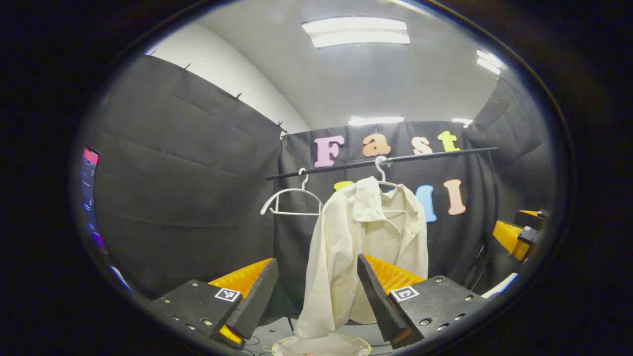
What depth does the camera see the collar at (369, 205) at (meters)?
0.434 meters

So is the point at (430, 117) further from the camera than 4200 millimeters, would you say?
no

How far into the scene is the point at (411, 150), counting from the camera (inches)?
44.1 inches

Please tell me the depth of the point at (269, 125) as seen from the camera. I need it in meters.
1.549 meters

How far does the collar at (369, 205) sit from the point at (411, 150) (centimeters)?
100.1 centimeters

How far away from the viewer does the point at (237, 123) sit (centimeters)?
111.6 centimeters

